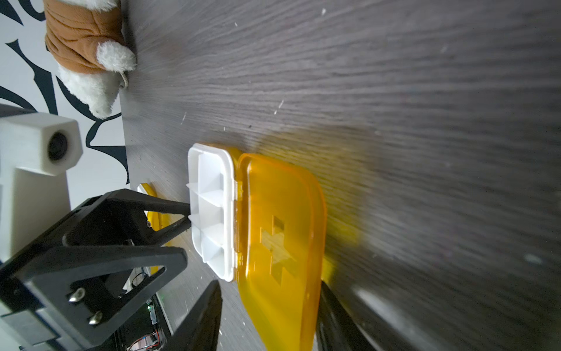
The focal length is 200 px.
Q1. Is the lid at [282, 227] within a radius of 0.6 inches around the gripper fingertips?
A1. No

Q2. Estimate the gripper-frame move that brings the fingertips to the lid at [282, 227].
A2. 0.2 inches right, 0.8 inches up, 0.6 inches forward

